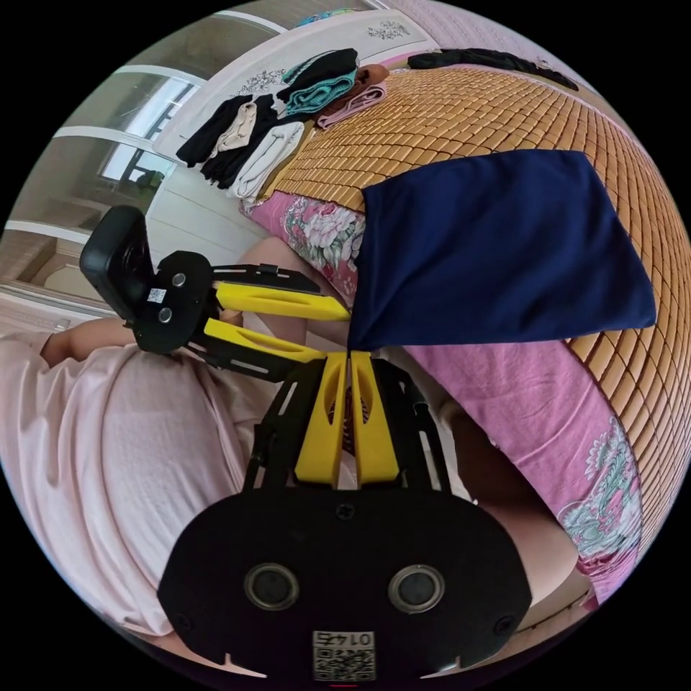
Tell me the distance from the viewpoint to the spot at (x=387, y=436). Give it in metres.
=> 0.070
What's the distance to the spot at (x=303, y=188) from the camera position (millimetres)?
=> 379
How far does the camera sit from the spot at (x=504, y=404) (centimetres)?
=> 15.9
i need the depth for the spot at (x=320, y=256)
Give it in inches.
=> 13.2
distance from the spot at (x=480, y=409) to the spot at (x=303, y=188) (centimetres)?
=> 54.7
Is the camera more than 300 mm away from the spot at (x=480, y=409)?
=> No.
